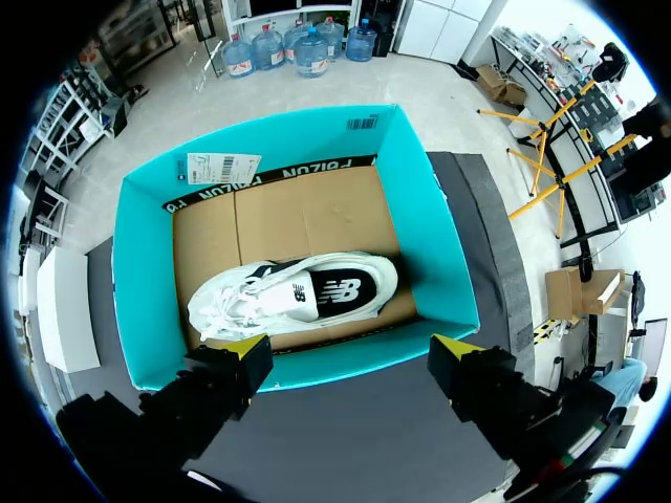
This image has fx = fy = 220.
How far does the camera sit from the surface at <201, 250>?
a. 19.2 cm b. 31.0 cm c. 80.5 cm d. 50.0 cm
b. 31.0 cm
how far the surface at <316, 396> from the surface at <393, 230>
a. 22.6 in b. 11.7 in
b. 11.7 in
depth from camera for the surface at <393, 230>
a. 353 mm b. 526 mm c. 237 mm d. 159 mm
a. 353 mm
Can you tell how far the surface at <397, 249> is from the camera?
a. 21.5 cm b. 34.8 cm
b. 34.8 cm
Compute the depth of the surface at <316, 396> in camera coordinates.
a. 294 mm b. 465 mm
a. 294 mm
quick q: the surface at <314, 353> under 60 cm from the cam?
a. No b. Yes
b. Yes
